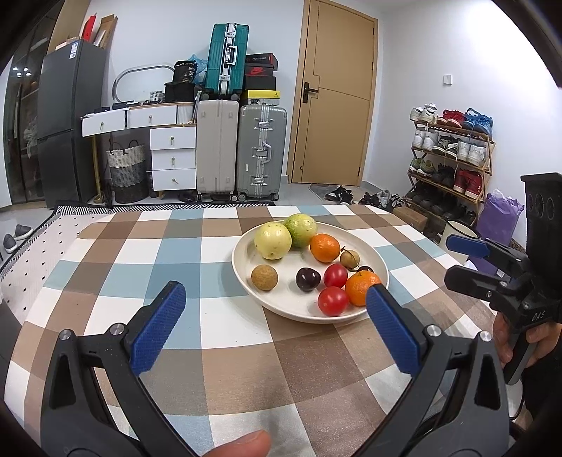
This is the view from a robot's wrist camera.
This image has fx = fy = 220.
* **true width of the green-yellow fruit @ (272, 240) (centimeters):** 5.7
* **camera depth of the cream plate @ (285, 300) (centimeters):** 26.8
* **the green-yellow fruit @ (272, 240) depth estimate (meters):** 0.324
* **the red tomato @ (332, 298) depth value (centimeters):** 24.0
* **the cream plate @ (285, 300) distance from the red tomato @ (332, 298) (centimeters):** 6.3
